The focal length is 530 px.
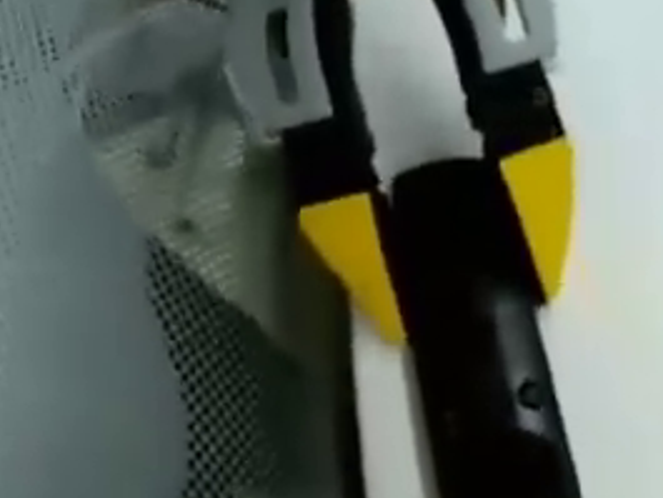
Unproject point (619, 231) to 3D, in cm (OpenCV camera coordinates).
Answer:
(9.5, -0.6, 15.8)

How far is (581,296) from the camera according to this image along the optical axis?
0.499 ft

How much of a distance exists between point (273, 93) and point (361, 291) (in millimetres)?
61

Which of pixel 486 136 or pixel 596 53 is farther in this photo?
pixel 596 53

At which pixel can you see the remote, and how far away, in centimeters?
(486, 394), 13.3 centimeters

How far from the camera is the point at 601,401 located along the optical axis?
0.443 ft

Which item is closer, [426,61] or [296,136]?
[296,136]

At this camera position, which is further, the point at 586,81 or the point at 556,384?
the point at 586,81

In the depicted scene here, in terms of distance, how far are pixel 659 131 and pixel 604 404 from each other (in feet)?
0.359

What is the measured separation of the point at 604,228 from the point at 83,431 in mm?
182

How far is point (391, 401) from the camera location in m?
0.158

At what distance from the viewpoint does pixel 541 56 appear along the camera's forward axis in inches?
4.86

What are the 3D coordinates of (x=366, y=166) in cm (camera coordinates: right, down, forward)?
(0.9, -2.2, 14.5)

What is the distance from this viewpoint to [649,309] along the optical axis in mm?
142

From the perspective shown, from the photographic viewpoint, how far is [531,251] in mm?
140

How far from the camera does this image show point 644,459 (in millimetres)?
122

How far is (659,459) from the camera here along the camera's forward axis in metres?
0.120

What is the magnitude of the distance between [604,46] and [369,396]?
178 millimetres
